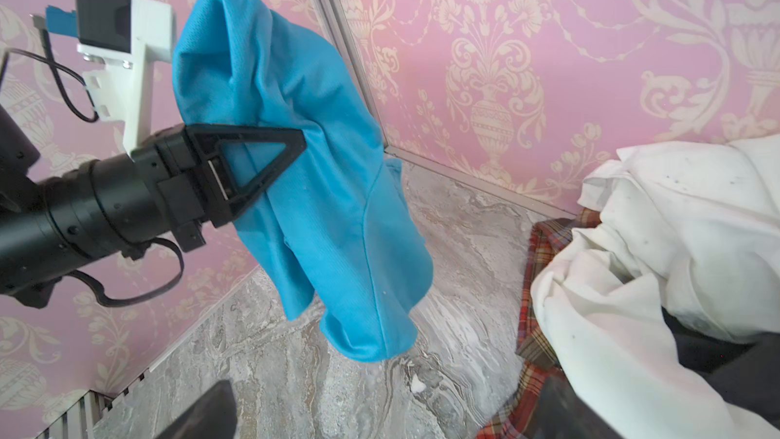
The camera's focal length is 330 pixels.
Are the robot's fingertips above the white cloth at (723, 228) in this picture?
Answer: no
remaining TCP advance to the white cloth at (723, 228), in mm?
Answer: roughly 164 mm
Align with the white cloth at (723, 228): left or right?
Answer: right
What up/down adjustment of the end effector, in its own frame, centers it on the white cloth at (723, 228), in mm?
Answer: down 43 mm
